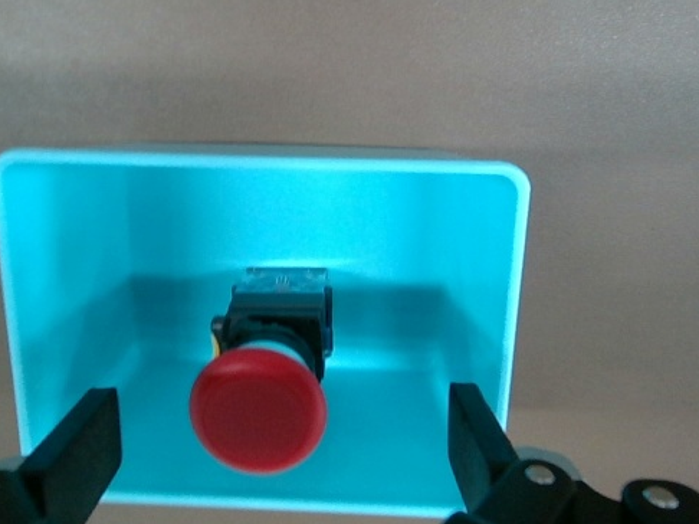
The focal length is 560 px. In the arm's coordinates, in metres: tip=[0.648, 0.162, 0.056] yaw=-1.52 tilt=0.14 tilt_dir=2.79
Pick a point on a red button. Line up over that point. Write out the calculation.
Red button: pixel (259, 409)
Where the gripper would land: (287, 398)
Gap right in the picture ≈ -0.007 m
Gap up in the picture ≈ 0.005 m
Picture right, in the arm's axes = (cos(yaw), sin(yaw)) = (cos(-1.52), sin(-1.52)) = (0.051, -0.999)
Picture up, in the arm's axes = (-sin(yaw), cos(yaw)) = (0.999, 0.051)
Move = gap right * picture right + gap up * picture up = -0.007 * (0.051, -0.999) + 0.005 * (0.999, 0.051) = (0.005, 0.007) m
Goal = tip + move = (0.648, 0.162) + (0.005, 0.007) = (0.653, 0.169) m
Distance to move = sqrt(0.005^2 + 0.007^2) = 0.009 m
Lined up before moving (within 0.02 m)? 0.009 < 0.02, so yes
